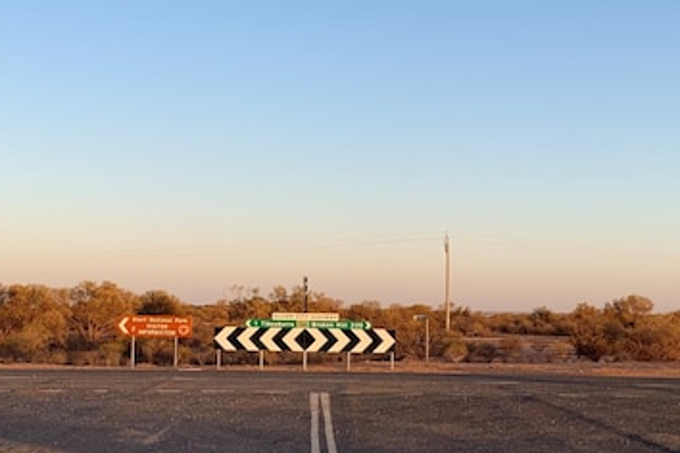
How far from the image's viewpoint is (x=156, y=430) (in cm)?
1310

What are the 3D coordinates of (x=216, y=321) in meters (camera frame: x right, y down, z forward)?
(-6.23, 4.82, 47.88)

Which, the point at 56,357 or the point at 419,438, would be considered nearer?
the point at 419,438

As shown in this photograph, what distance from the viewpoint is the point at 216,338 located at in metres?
28.4

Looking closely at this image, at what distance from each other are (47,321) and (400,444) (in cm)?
3157

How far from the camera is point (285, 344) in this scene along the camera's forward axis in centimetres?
2796

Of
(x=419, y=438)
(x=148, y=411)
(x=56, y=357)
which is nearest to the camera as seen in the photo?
(x=419, y=438)

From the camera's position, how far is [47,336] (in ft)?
126

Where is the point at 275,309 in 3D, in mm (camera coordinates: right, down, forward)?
(-3407, 4447, 50322)

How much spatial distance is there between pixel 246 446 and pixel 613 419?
20.2ft

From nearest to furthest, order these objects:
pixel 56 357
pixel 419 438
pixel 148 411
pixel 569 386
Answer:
pixel 419 438 < pixel 148 411 < pixel 569 386 < pixel 56 357

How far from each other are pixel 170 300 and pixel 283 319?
22.9 m

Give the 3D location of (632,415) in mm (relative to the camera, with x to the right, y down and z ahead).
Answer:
(4630, 3035, 15443)

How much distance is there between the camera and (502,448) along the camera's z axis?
1188cm

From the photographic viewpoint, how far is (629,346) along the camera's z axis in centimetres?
4064

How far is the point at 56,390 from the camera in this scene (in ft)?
62.2

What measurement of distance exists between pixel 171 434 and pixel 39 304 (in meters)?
32.3

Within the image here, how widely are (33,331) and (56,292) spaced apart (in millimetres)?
6305

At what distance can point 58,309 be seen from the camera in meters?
42.7

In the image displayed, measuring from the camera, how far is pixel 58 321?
135 feet

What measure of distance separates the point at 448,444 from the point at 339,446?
4.60ft

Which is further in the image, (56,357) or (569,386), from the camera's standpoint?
(56,357)

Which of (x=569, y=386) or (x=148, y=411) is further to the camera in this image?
(x=569, y=386)
